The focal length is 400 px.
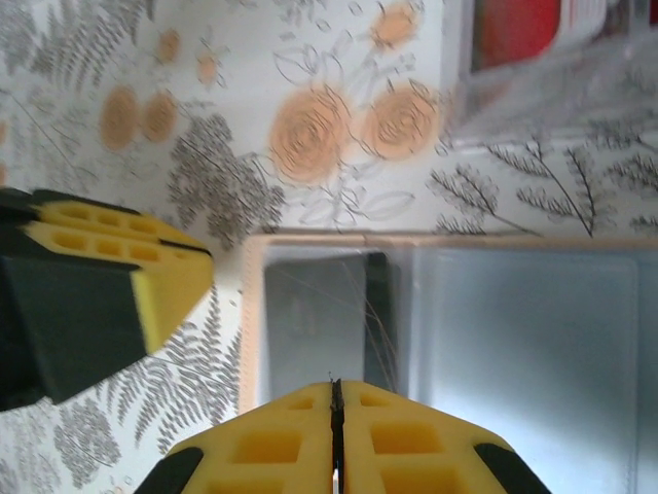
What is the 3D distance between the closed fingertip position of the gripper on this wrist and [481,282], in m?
0.066

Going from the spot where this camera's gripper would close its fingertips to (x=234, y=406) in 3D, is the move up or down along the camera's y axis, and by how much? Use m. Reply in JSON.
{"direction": "down", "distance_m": 0.038}

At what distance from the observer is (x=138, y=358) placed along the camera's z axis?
143 millimetres

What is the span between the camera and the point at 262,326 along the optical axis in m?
0.177

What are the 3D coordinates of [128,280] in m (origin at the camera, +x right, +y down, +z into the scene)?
(-0.066, 0.011, 0.129)

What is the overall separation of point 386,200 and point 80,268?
10.4cm

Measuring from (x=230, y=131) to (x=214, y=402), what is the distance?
132 millimetres

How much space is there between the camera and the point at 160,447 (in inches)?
8.37

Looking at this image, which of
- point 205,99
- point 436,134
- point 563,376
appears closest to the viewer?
point 563,376

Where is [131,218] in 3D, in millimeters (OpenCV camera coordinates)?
(-82, -11, 163)

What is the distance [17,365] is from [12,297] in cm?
2.7

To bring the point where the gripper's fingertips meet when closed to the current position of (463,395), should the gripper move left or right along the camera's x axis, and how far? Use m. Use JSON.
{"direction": "right", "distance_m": 0.043}

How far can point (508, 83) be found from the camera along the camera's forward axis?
0.425 ft

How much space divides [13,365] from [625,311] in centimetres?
18.6

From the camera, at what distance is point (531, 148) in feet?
0.413

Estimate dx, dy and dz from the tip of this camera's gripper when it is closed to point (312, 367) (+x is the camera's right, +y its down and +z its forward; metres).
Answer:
(-0.009, 0.014, 0.070)

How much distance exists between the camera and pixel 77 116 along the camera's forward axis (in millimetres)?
272

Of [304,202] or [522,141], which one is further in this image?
[304,202]

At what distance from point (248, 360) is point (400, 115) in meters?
0.123

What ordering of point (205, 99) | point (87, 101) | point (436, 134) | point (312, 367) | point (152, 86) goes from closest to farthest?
1. point (436, 134)
2. point (312, 367)
3. point (205, 99)
4. point (152, 86)
5. point (87, 101)

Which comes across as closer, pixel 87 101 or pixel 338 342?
pixel 338 342

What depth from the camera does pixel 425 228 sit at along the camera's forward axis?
14.3 centimetres

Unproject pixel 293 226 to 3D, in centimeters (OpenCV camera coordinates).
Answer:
(-1.6, -0.8, 17.3)

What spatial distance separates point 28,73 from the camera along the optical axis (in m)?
0.315

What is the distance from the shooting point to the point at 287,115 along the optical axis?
0.582 ft

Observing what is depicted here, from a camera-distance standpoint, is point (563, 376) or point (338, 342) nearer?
point (563, 376)
